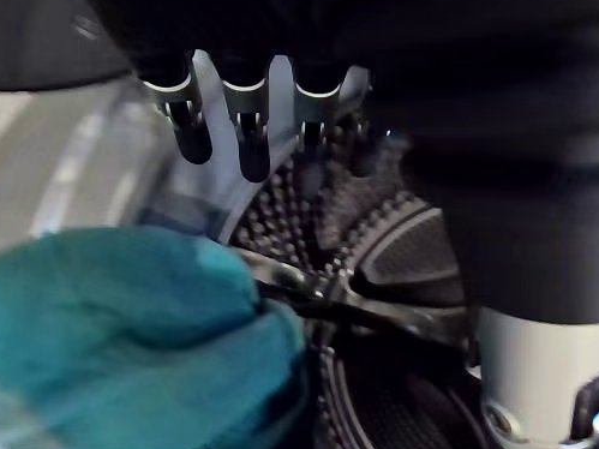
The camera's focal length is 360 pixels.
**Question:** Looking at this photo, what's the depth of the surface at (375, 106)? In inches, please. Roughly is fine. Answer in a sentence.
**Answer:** Along the camera's viewing axis, the surface at (375, 106) is 3 in out.

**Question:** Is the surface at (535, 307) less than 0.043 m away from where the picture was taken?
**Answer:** no

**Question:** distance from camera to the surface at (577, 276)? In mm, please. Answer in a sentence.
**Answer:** The surface at (577, 276) appears at a camera distance of 58 mm.

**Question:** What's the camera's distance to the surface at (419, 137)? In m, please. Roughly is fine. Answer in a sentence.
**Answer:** The camera is separated from the surface at (419, 137) by 0.06 m.

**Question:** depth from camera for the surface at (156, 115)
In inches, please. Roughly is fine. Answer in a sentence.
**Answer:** The surface at (156, 115) sits 9 in from the camera.

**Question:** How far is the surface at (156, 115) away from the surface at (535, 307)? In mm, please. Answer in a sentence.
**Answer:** The actual distance between the surface at (156, 115) and the surface at (535, 307) is close to 219 mm.

